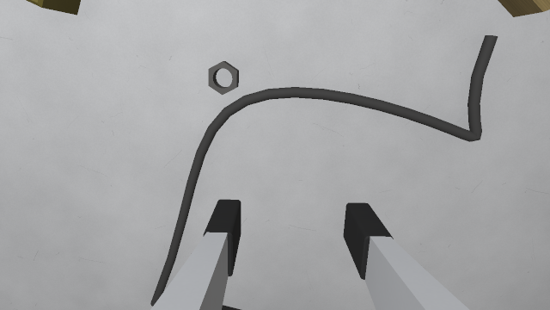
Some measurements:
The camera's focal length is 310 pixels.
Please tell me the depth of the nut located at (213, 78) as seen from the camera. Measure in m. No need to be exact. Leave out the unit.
0.17
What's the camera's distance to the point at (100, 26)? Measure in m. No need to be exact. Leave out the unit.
0.17
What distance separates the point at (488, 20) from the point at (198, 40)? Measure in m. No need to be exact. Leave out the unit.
0.16
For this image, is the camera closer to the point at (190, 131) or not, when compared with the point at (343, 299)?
yes
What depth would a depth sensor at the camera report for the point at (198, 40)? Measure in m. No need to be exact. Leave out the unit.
0.18
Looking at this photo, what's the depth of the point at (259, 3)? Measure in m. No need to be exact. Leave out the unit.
0.17
